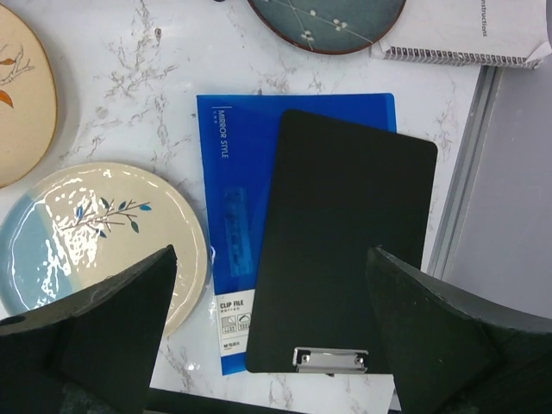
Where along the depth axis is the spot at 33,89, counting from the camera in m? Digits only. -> 0.334
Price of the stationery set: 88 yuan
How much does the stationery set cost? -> The stationery set costs 88 yuan.
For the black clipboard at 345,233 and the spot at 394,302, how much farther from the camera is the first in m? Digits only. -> 0.297
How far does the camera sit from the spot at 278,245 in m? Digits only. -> 0.392
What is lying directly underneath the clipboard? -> A blue clip file package
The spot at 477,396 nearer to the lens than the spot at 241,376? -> yes
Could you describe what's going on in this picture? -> A black clipboard lies partly over a blue clip file package on a white marble-patterned surface. Decorated plates sit to the left and at the top, and a spiral-bound booklet is at the top right. Two dark gripper fingers reach in from the bottom corners.
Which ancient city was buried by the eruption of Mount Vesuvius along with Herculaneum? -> Pompeii was buried along with Herculaneum in AD 79.
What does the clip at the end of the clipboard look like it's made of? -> Shiny metal
